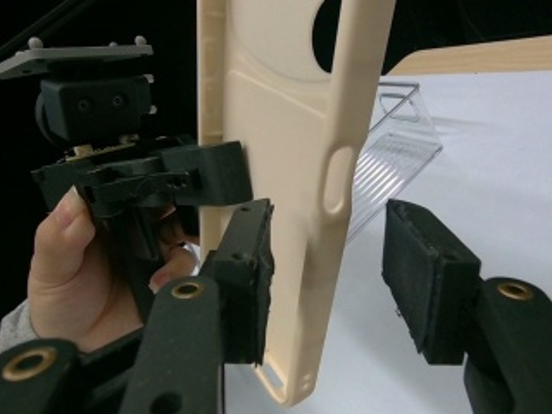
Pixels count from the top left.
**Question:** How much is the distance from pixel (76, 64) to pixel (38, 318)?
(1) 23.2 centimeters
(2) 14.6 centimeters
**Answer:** (2)

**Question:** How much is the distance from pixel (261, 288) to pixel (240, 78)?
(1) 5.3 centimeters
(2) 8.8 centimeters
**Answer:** (2)

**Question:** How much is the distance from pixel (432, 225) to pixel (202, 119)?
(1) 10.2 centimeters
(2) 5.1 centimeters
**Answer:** (1)

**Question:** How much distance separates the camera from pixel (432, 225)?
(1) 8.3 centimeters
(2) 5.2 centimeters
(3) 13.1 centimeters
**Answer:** (1)

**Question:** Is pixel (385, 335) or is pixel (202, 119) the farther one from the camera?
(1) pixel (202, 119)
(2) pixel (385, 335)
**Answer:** (2)

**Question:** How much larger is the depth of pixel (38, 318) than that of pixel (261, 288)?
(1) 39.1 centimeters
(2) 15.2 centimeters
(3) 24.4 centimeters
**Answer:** (2)

